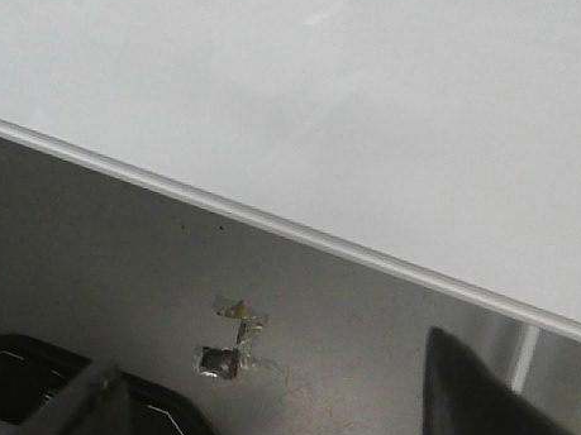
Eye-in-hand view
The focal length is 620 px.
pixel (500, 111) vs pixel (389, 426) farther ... Pixel (389, 426).
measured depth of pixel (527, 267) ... 15 inches.
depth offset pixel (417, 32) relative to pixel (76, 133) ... -5 inches.
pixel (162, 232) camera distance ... 43 inches.
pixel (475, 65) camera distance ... 11 inches.
